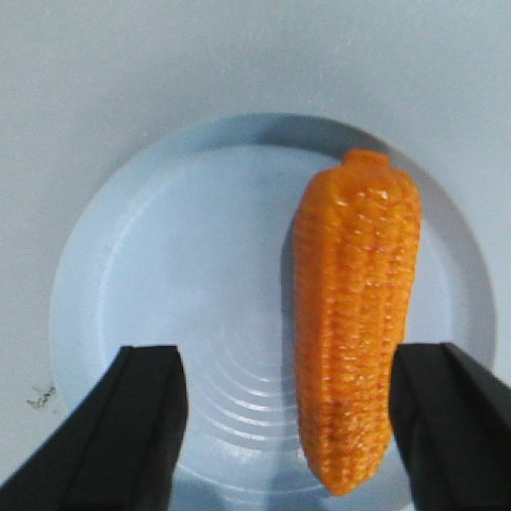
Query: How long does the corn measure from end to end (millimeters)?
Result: Roughly 130 millimetres
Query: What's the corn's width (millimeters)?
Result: Roughly 42 millimetres
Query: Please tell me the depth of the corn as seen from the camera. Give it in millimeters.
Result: Roughly 183 millimetres
